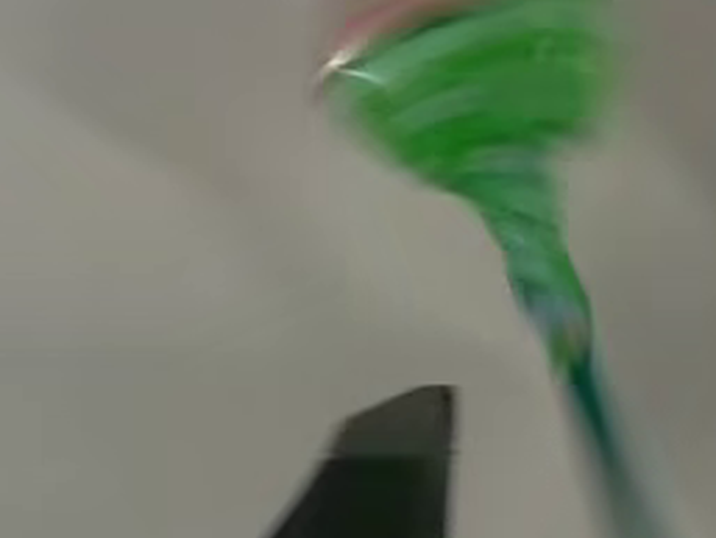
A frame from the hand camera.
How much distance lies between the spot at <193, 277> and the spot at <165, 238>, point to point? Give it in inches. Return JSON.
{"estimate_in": 0.2}
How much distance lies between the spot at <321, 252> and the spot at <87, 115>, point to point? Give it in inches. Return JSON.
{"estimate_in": 1.3}
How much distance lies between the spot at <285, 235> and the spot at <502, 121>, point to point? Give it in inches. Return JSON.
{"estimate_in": 1.1}
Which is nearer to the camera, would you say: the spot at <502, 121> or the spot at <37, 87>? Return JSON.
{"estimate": "spot at <502, 121>"}
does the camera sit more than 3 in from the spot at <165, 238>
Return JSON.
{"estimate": true}
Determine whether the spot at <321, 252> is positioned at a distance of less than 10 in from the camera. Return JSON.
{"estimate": true}
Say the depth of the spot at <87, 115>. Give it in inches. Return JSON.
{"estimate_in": 5.4}
